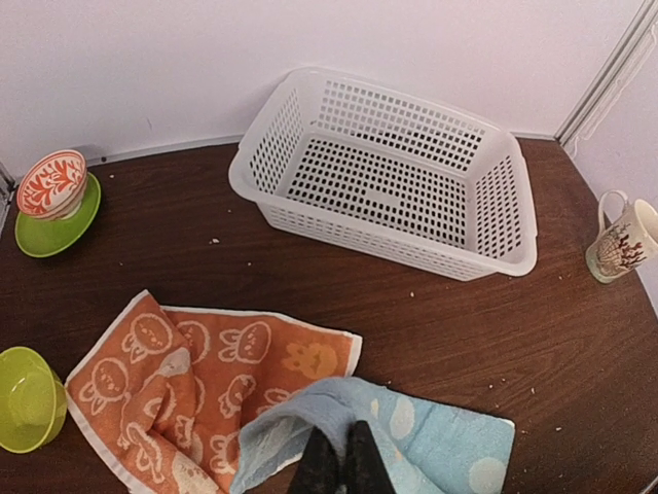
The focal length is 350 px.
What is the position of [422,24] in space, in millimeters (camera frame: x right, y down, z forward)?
(122, -339, 417)

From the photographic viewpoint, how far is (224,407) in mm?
302

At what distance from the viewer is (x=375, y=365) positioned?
366mm

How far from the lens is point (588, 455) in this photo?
33.2cm

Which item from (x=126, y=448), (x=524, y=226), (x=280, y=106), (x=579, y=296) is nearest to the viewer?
(x=126, y=448)

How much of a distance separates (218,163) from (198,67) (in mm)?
144

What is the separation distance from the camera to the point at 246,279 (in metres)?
0.394

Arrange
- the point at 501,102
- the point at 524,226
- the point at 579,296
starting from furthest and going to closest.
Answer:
the point at 501,102, the point at 579,296, the point at 524,226

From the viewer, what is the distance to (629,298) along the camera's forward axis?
475 mm

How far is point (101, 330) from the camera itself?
0.331 metres

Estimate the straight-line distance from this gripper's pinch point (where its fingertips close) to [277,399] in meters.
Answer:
0.259

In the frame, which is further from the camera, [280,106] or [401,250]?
[280,106]

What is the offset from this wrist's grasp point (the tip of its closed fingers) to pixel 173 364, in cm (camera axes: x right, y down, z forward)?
(-16.0, 5.0, 20.4)

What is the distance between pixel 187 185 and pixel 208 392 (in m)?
0.282

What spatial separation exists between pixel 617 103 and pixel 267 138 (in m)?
0.744

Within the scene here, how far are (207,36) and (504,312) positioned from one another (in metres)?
0.536

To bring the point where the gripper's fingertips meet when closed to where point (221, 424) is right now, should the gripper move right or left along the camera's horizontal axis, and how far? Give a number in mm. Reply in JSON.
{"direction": "left", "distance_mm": 111}

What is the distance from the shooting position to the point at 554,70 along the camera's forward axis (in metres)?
0.521

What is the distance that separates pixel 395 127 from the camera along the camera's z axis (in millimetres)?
495

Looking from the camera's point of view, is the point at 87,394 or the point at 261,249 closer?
the point at 87,394

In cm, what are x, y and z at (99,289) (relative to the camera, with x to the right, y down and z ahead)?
(-29.2, 4.0, 35.4)

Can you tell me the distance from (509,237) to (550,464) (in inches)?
11.71

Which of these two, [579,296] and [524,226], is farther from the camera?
[579,296]

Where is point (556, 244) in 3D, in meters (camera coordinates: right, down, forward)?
(0.368, -0.022, 0.503)

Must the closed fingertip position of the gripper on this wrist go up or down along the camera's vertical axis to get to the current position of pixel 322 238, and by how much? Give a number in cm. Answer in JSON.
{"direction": "up", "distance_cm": 7.6}

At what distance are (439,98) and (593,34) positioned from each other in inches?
14.39

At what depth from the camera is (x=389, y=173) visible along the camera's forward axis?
0.504m
